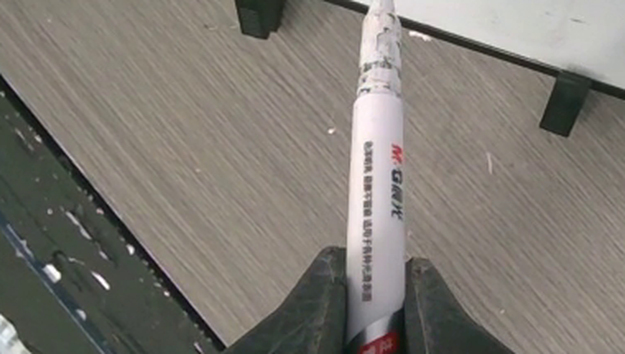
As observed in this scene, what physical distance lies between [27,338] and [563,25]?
35.9 cm

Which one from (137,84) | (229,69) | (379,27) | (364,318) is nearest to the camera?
(364,318)

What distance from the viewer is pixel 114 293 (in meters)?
0.416

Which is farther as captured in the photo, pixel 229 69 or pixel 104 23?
pixel 104 23

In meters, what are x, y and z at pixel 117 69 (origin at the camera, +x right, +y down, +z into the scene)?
(-0.100, -0.056, 0.386)

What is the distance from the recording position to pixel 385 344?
0.360 feet

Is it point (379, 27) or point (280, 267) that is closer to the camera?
point (379, 27)

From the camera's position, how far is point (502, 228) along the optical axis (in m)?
0.318

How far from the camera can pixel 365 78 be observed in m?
0.138

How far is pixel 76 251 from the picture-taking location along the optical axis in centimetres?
42.0

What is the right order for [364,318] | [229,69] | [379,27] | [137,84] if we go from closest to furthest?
1. [364,318]
2. [379,27]
3. [229,69]
4. [137,84]

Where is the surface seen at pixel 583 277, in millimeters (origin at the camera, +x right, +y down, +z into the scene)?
(121, 45, 307)

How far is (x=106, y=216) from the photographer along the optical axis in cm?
40.8

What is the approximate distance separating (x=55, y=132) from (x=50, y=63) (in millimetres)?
38

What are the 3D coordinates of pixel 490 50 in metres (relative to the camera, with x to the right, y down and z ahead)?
(0.072, -0.051, 0.280)

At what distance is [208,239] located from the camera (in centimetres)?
38.4

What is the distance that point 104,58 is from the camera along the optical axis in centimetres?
38.8

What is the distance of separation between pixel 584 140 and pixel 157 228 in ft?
0.747

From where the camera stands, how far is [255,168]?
364 mm

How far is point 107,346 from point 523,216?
25.3 centimetres

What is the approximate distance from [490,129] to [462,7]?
0.216ft

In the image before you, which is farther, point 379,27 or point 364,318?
point 379,27

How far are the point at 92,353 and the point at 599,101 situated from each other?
31.2 centimetres
